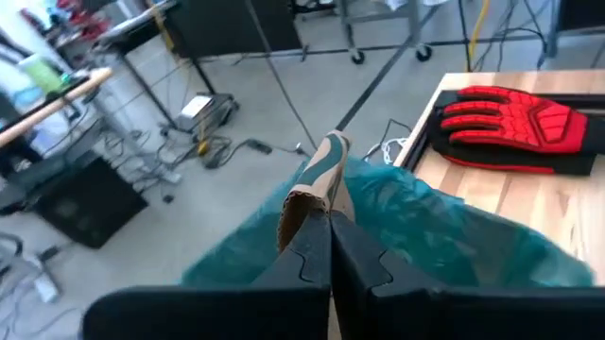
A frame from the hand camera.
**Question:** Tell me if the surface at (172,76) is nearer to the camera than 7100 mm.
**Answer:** Yes.

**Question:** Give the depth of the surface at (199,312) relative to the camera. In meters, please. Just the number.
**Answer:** 0.034

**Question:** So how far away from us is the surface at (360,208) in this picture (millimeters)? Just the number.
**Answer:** 254

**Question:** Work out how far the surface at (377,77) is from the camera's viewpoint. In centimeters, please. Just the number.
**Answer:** 236.0

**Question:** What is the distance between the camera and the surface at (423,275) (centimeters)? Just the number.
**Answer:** 6.2

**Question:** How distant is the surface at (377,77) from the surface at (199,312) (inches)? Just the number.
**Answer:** 98.8

